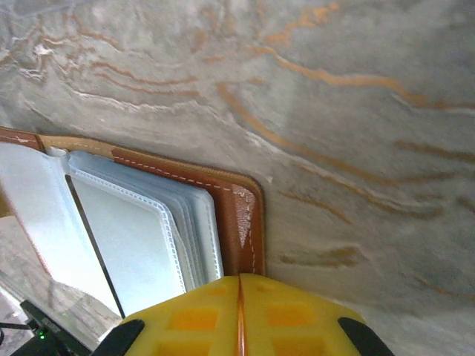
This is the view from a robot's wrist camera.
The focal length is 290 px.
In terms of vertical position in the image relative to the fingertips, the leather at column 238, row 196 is further up.
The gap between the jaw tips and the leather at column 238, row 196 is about 34 mm.
